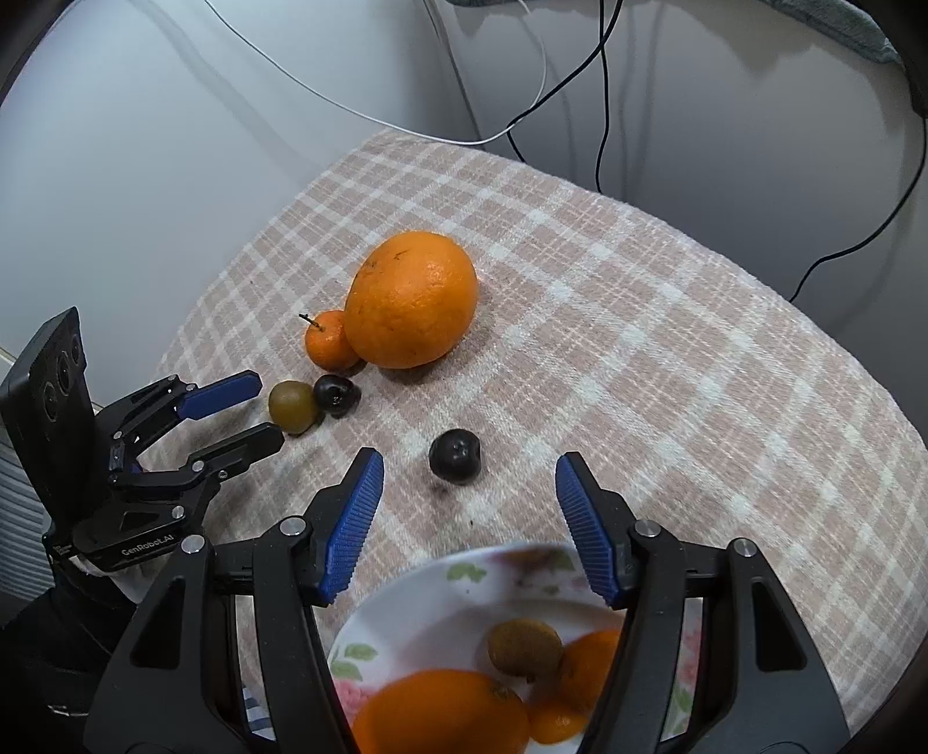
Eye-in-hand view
Could you tell me the width of the lone dark plum at <456, 456>? Tell me briefly.
Answer: It measures about 2.4 cm.
Find the distance between the brownish-green fruit at <525, 646> and the camera. Tell me briefly.
Answer: Estimated at 10.3 cm.
Distance of the floral plate at <405, 608> from the lens? Tell me briefly.
Answer: Close to 12.1 cm.
